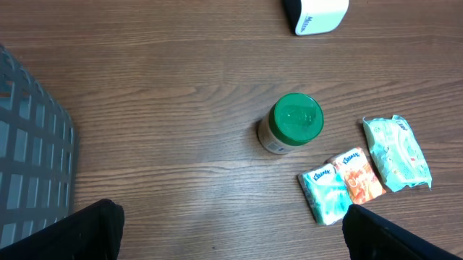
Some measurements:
[request] Approach-axis distance from fingertips to the teal packet @ [396, 152], please. Roughly is fine.
[reply] 24 cm along the approach axis.
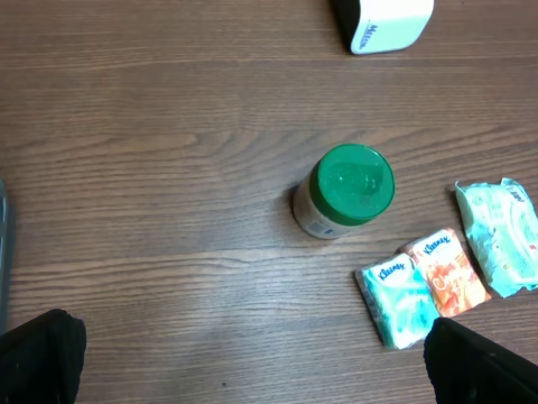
[request] Approach-axis distance from fingertips to the teal packet @ [510, 242], please. Roughly is fine.
[reply] 23 cm along the approach axis.
